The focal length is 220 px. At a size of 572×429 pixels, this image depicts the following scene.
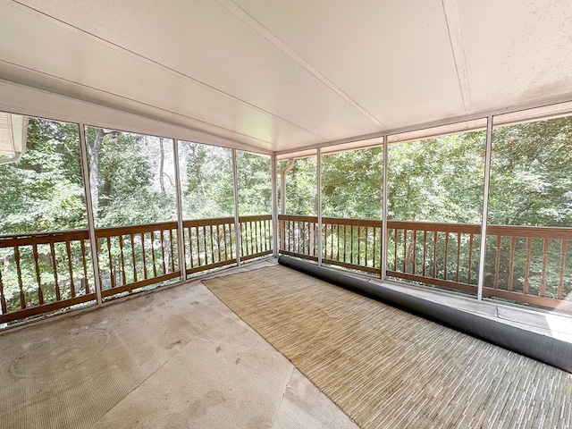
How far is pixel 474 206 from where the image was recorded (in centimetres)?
471

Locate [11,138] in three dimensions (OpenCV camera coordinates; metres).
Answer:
(-3.39, -0.93, 2.69)

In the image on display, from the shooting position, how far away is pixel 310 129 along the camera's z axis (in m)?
3.11

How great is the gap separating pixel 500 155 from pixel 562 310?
141 inches

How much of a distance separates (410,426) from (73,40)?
10.0ft

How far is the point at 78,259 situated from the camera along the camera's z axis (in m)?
4.15

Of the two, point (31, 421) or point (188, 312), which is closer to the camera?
point (31, 421)

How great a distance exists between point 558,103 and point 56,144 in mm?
7100

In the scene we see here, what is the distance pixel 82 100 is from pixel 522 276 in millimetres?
7947

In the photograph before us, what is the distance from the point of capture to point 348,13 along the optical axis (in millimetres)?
1107

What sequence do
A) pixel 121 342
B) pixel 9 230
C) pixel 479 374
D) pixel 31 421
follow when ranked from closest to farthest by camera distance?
pixel 31 421
pixel 479 374
pixel 121 342
pixel 9 230

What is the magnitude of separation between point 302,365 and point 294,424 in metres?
0.45

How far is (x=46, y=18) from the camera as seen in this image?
1.21 metres

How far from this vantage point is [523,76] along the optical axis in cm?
168

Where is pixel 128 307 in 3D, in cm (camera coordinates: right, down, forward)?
(-195, 114, 268)

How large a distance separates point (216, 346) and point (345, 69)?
2477 mm

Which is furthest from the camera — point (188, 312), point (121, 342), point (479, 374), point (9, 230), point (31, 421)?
point (9, 230)

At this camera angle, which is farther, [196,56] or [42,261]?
[42,261]

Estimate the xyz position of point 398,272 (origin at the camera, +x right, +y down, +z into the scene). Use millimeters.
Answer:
(1751, 900, 3395)

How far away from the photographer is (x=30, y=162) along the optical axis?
3.78 meters

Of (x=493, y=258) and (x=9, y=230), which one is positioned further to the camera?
(x=493, y=258)

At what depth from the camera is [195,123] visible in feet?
10.2

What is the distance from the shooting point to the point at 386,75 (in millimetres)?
1679
